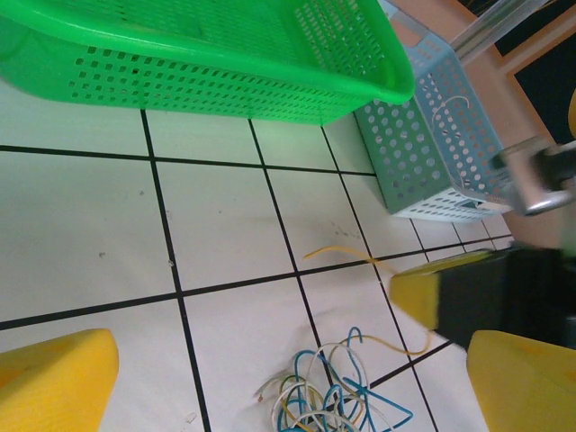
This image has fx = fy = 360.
If the camera turned away from the light blue basket at (x=433, y=144) by mistake, from which edge of the view would the light blue basket at (x=433, y=144) leave, right or left?
A: left B: right
Answer: B: right
Would the light blue basket at (x=433, y=144) be right of centre in a horizontally flipped copy of this image?
A: no B: yes
Answer: A: no
